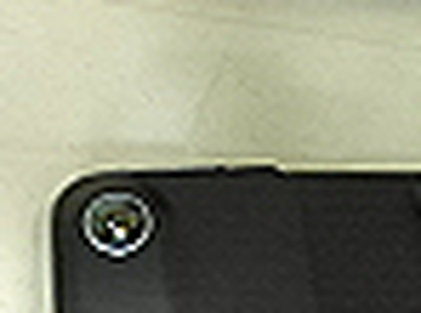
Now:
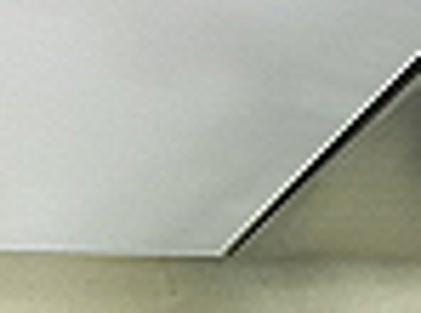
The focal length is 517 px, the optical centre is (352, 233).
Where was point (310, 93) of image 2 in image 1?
out of view
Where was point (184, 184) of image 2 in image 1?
out of view
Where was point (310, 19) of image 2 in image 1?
out of view
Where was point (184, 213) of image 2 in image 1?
out of view
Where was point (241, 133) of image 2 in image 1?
out of view
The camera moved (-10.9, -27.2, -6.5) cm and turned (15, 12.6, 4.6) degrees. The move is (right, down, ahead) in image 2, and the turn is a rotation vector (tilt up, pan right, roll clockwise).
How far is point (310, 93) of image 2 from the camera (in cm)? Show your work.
Same point in image 1: out of view, so can't triangulate
Estimated depth ≈ 55.6 cm
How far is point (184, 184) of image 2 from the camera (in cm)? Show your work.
Same point in image 1: out of view, so can't triangulate
Estimated depth ≈ 68.1 cm
